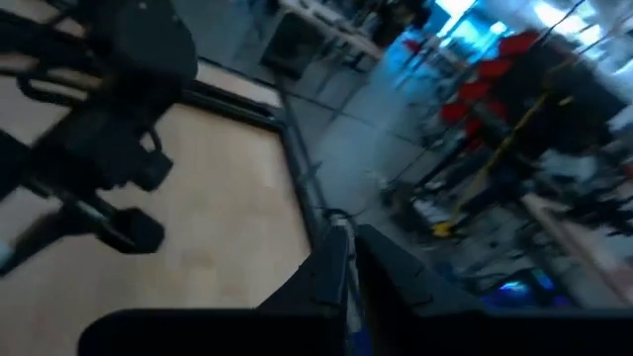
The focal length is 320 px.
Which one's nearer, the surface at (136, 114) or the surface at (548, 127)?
The surface at (136, 114).
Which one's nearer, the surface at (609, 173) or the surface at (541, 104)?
The surface at (541, 104).
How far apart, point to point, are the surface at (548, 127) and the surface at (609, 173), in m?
About 0.75m.
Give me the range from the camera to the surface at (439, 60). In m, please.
About 4.00m.
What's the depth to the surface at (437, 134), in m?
About 3.71m.
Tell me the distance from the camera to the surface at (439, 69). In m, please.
About 4.02m.
